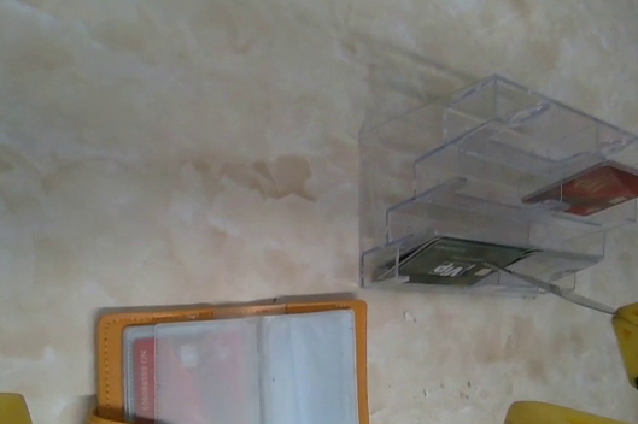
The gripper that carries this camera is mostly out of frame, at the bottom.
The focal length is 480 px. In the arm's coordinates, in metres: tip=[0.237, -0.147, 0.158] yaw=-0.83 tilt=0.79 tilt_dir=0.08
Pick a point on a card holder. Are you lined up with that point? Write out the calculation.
Card holder: pixel (251, 392)
Going straight down, the gripper lands at: (99, 360)
Offset right in the image ~ 0.075 m
Offset up in the image ~ -0.019 m
Image right, in the arm's axes = (cos(yaw), sin(yaw)) = (cos(-0.83), sin(-0.83)) = (0.675, -0.738)
Image up, in the arm's axes = (-sin(yaw), cos(yaw)) = (0.738, 0.675)
Move = offset right * image right + offset up * image up = 0.075 * (0.675, -0.738) + (-0.019) * (0.738, 0.675) = (0.037, -0.068) m
Target = tip + move = (0.237, -0.147) + (0.037, -0.068) = (0.274, -0.215) m
Distance to move = sqrt(0.037**2 + (-0.068)**2) = 0.077 m
Lined up (within 0.02 m)? 0.077 >= 0.02, so no
